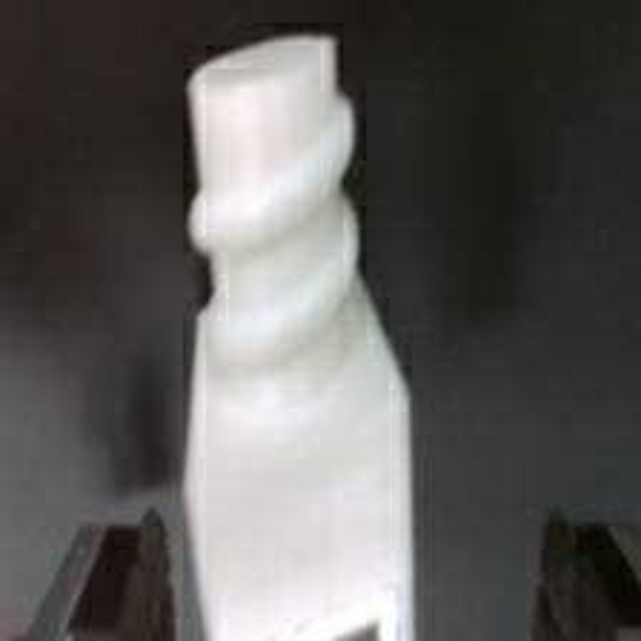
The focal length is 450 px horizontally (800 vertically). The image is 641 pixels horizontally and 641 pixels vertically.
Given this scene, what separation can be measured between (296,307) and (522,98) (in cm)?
5.6

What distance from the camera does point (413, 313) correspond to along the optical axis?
0.314 ft

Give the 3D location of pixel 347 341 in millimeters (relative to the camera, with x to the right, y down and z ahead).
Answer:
(3, 2, 70)

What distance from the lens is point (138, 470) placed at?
0.09 m

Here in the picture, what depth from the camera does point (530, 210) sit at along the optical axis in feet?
0.32

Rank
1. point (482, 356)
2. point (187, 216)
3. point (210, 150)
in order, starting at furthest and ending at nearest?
1. point (482, 356)
2. point (187, 216)
3. point (210, 150)

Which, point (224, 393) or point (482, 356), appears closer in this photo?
point (224, 393)

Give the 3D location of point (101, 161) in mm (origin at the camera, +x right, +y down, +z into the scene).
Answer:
(-38, -15, 76)

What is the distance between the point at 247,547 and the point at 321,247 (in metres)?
0.03

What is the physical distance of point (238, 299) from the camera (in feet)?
0.21

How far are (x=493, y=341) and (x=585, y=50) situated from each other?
3.8 centimetres

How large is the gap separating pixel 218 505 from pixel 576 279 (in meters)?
0.09

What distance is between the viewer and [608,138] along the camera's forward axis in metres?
0.10

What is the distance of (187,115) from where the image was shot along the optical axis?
0.255 feet

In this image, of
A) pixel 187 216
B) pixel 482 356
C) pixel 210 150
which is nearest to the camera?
pixel 210 150

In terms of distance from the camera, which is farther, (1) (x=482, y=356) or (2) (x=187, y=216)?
(1) (x=482, y=356)

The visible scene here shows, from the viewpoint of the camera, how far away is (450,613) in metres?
0.12

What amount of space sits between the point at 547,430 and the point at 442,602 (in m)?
0.04

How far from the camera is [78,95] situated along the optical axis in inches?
2.90

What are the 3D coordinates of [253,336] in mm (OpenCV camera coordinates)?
(-10, 2, 64)

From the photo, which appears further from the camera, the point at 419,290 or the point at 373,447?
the point at 419,290

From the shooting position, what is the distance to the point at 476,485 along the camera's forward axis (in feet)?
0.36

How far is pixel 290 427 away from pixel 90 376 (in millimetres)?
43
